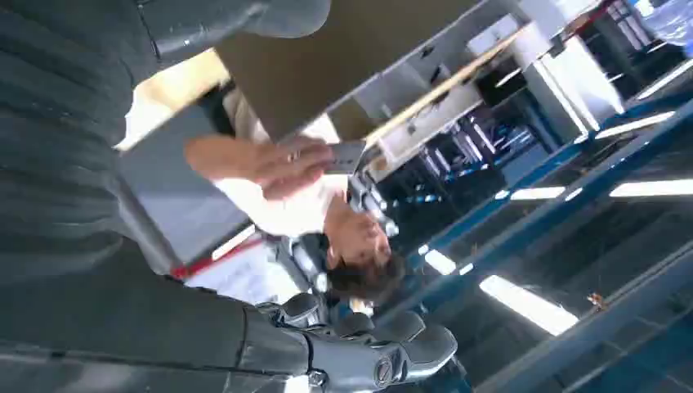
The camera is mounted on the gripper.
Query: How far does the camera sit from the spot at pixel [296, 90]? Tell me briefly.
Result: Estimated at 37.6 cm.
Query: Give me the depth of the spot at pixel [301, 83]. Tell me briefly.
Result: That's 37.4 cm.
